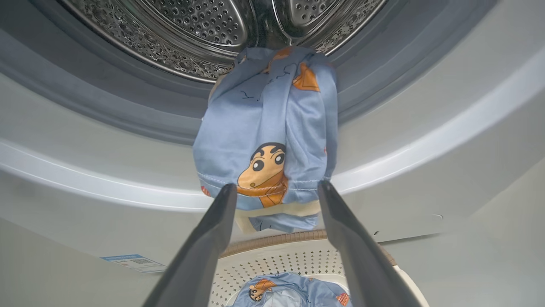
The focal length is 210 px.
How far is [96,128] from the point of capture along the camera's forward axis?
0.15m

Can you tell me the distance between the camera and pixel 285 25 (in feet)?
1.30

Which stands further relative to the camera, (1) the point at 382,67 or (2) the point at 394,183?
(2) the point at 394,183

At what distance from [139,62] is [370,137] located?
0.744 feet

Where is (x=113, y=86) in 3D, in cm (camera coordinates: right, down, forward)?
(-11.4, -4.7, 14.8)

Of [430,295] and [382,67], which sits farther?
[430,295]

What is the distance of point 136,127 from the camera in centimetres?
15.8

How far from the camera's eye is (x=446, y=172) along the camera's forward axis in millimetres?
204

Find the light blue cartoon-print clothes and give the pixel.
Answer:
[268, 141]

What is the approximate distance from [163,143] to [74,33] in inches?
4.32

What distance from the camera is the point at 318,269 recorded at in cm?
35.2

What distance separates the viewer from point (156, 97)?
166 mm

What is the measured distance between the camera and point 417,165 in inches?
7.48

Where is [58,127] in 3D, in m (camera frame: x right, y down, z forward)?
(-0.159, -0.018, 0.150)

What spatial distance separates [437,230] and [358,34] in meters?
0.38

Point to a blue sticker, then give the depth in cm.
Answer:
[127,261], 32.5 cm

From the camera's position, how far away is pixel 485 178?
0.23m

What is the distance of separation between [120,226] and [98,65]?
173 mm
